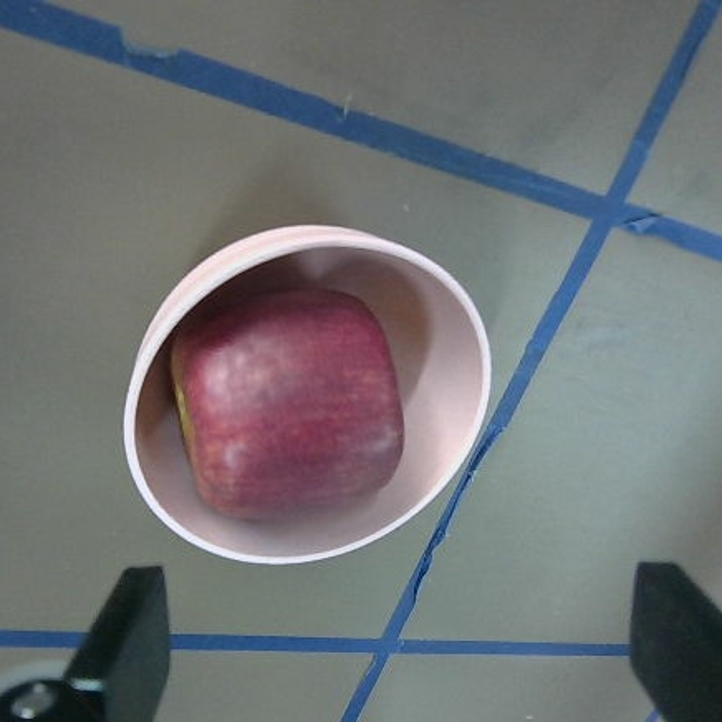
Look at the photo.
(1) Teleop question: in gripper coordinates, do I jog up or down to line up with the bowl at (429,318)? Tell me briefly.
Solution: The gripper should go up.
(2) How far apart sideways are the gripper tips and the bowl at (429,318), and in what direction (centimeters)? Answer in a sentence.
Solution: Centering the tool tip on the bowl at (429,318) calls for a sideways translation of 1.6 cm to the right.
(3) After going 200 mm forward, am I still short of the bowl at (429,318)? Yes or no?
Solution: no
